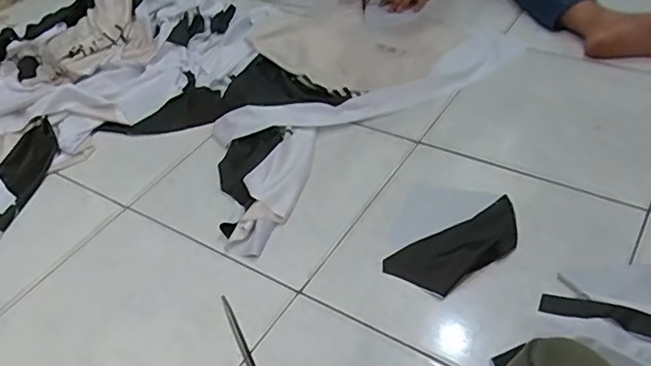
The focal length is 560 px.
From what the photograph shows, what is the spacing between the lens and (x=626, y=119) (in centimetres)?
103.0

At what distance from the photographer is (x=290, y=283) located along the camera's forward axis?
0.857 m

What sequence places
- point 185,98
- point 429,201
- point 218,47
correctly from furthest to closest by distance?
1. point 218,47
2. point 185,98
3. point 429,201

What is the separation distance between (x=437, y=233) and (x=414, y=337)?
0.200 m

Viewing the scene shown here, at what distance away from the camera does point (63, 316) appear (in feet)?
2.805

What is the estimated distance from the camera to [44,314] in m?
0.862

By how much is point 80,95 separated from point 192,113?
9.97 inches

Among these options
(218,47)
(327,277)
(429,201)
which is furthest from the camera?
(218,47)

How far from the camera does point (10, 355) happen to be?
32.04 inches

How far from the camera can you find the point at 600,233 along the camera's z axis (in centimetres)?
86.8

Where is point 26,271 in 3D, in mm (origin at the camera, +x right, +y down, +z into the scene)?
(-501, 148, 927)

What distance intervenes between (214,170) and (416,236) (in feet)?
1.326

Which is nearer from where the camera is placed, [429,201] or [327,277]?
[327,277]

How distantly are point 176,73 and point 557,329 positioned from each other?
100.8cm

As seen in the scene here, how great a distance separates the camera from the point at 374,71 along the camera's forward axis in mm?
1183

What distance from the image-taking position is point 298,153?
3.472 feet

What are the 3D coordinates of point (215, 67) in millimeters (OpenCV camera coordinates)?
(-264, -278, 1339)

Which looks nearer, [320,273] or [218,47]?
[320,273]

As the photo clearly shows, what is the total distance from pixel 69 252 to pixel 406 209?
1.890ft

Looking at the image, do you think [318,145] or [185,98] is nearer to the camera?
[318,145]

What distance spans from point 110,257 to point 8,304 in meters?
0.168

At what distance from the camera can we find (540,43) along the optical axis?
4.127ft

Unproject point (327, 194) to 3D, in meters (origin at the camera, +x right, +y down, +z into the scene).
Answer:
(0.004, 0.020, 1.003)
